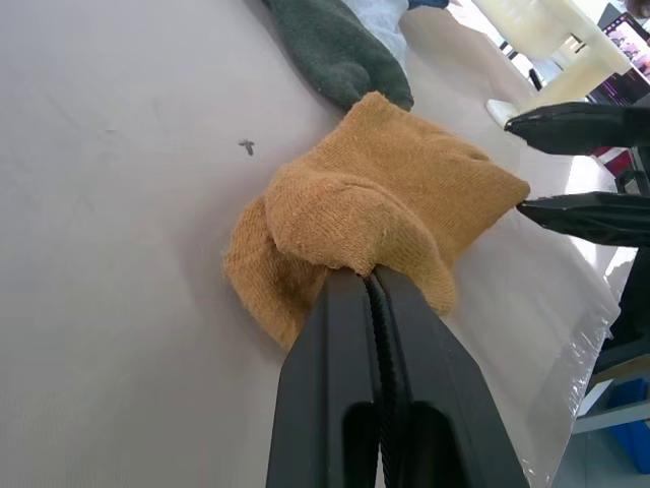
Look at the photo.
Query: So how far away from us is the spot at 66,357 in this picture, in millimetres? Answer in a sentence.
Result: From the viewpoint of this photo, the spot at 66,357 is 93 mm away.
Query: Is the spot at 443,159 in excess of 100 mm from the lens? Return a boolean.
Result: True
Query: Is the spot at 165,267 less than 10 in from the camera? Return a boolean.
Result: True
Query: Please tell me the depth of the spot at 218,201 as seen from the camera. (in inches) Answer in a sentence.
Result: Relative to the camera, the spot at 218,201 sits at a depth of 5.7 in.
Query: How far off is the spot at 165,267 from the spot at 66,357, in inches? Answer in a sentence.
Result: The spot at 165,267 lies at a distance from the spot at 66,357 of about 1.4 in.
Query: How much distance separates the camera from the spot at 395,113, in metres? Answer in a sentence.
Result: The camera sees the spot at 395,113 at a depth of 0.203 m.
